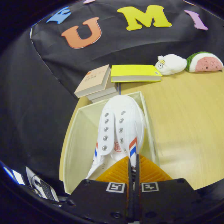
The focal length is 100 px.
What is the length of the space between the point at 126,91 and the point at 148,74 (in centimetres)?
14.8

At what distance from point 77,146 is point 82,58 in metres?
0.767

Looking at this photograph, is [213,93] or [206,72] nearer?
[213,93]

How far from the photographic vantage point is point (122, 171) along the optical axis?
9.5 cm

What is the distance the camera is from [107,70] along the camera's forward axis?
1.626ft

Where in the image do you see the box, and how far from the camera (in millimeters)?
(78, 137), 269 millimeters

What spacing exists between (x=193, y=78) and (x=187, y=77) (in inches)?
1.48

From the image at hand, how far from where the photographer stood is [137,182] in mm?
69

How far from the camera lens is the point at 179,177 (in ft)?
0.533

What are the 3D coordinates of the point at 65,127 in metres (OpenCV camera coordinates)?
(-0.481, 0.171, 0.936)

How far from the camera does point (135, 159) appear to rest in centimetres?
11.3

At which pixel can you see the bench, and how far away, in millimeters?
[206,124], 213 millimeters

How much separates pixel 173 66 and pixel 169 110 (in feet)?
0.927

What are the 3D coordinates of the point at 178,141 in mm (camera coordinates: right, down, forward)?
(189, 101, 235)

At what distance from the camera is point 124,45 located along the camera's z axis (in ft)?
1.893

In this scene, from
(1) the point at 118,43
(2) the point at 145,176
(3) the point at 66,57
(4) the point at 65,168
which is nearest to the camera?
(2) the point at 145,176

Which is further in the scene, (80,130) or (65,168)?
(80,130)

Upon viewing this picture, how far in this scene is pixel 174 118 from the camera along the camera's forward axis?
28.7cm

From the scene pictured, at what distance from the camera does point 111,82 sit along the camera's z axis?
458mm
